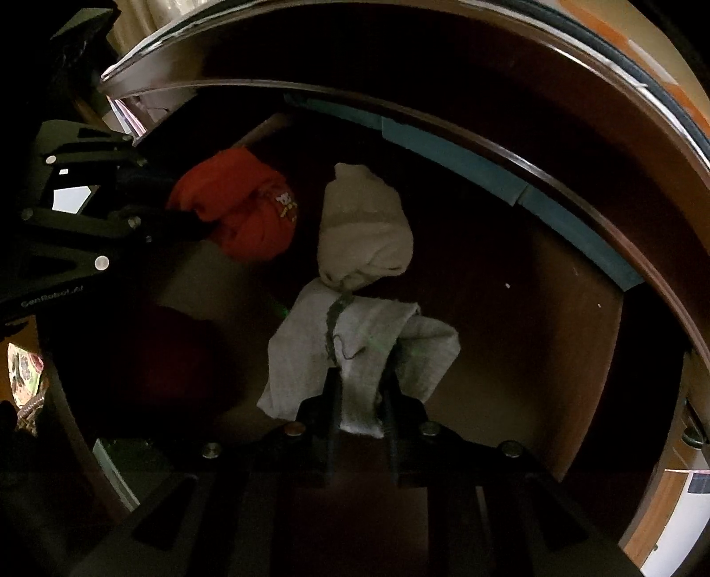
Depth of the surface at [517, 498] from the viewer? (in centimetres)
4.2 cm.

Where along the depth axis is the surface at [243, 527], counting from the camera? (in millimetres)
36 mm.

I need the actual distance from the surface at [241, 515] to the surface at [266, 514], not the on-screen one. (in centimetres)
0.6 cm.

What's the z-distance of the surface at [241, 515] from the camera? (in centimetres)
3.9 cm.

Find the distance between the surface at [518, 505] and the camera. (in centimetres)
3.9 cm.

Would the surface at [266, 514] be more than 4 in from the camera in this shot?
Nope.

